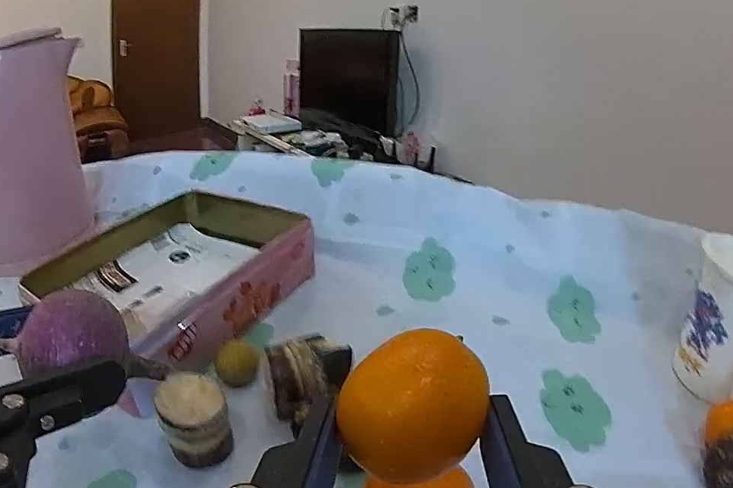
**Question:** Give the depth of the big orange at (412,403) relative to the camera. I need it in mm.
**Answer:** Looks like 102 mm.

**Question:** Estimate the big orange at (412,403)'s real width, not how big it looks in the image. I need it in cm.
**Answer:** That'd be about 3.8 cm.

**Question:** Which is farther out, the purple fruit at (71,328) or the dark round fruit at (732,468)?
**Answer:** Probably the dark round fruit.

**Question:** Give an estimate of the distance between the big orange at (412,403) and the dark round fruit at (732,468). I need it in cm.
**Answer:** The distance is about 21.1 cm.

